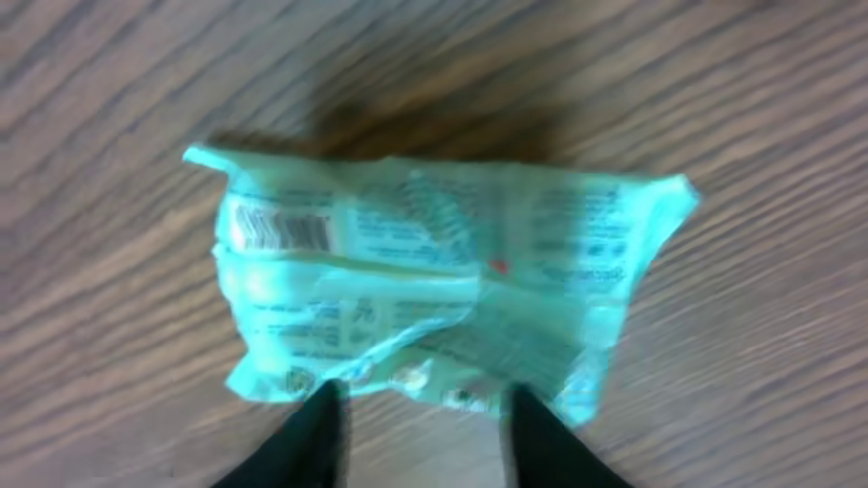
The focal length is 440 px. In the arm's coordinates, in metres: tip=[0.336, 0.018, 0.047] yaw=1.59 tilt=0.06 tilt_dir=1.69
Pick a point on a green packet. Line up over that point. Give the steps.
Green packet: at (396, 304)
Where the gripper would land: (420, 283)
Gap right in the picture ≈ -0.008 m
Gap up in the picture ≈ 0.011 m, ignoring height (the point only appears below the landing spot because of the viewpoint)
Picture right, in the arm's axes = (cos(yaw), sin(yaw)) = (cos(1.59), sin(1.59)) = (-0.019, 1.000)
Picture up, in the arm's axes = (-sin(yaw), cos(yaw)) = (-1.000, -0.019)
Move = gap right * picture right + gap up * picture up = -0.008 * (-0.019, 1.000) + 0.011 * (-1.000, -0.019) = (-0.011, -0.008) m
New position = tip + move = (0.336, 0.018) + (-0.011, -0.008) = (0.325, 0.010) m
Distance to move = sqrt((-0.011)^2 + (-0.008)^2) = 0.014 m
Lined up before the move (within 0.02 m)? 0.014 < 0.02, so yes
